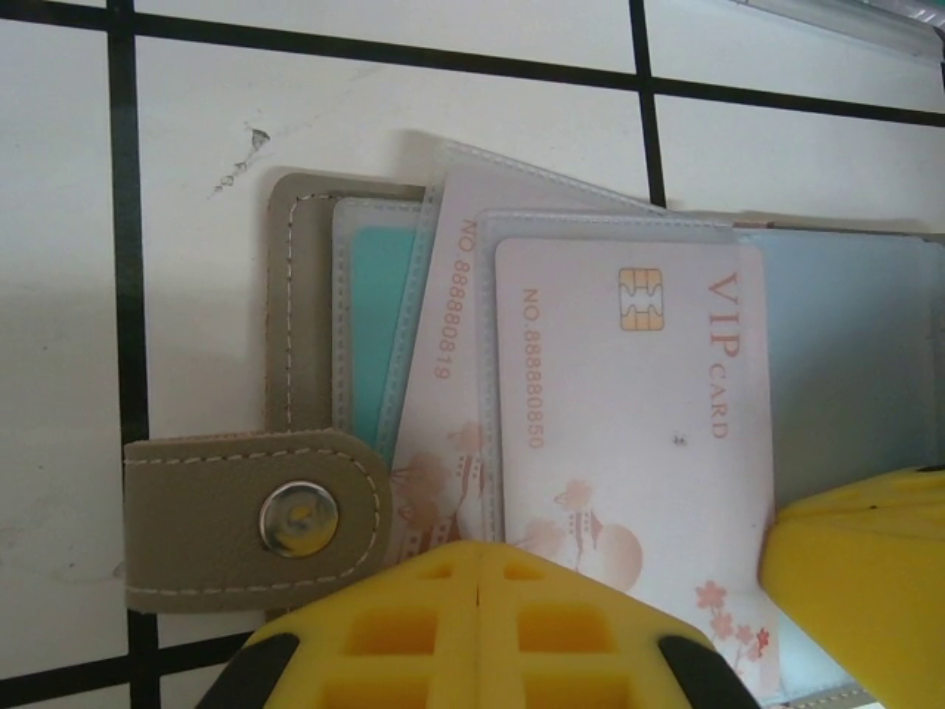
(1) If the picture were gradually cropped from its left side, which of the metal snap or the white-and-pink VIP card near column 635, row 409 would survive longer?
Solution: the white-and-pink VIP card
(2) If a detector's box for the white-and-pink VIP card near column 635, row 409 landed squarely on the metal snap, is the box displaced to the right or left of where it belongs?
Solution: left
